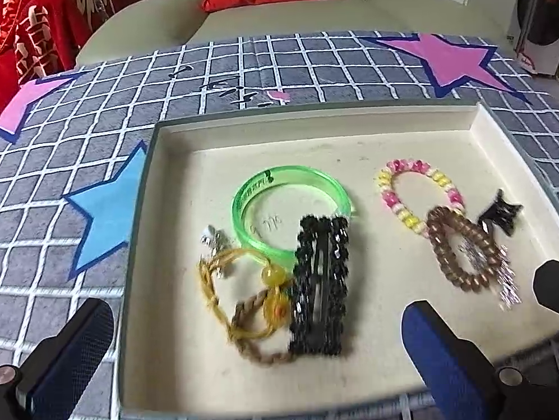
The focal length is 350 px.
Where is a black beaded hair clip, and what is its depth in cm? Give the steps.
Pixel: (322, 255)
Opposite edges: (293, 284), (346, 286)
Size in the image = √((346 − 293)² + (286 − 284)²) = 53 px
True size ≈ 2.8 cm
Distance from the camera = focal length × true size / size in the image = 350 × 2.8 / 53 = 18.5 cm
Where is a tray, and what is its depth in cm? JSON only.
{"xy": [178, 366], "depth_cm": 17.1}
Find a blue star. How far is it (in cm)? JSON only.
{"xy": [106, 204], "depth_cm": 25.6}
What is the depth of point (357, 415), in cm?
14.9
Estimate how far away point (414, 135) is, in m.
0.280
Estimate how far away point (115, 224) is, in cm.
24.2
